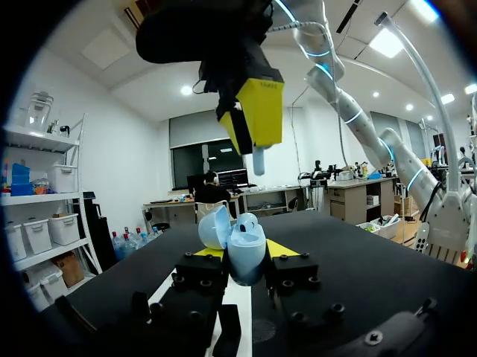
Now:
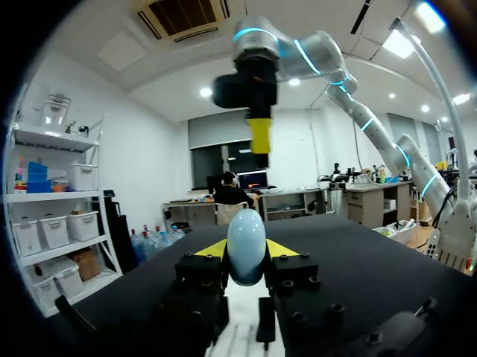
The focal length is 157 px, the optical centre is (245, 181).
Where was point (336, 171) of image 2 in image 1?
[317, 168]
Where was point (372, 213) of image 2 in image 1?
[354, 209]
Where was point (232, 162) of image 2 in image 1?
[213, 161]
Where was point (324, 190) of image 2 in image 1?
[305, 187]
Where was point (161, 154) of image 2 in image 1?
[141, 154]
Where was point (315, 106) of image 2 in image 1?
[297, 104]
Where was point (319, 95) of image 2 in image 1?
[301, 93]
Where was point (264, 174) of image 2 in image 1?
[245, 172]
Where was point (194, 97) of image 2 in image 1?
[175, 96]
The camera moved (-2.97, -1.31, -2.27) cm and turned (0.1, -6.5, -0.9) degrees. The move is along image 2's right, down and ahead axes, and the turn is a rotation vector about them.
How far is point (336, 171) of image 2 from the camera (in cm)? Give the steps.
In image 1: (317, 168)
Lens distortion: too large to triangulate
Depth by eye ≈ 189.6 cm
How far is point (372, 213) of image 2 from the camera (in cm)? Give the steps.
In image 1: (354, 209)
Lens distortion: too large to triangulate
Depth by eye ≈ 131.6 cm
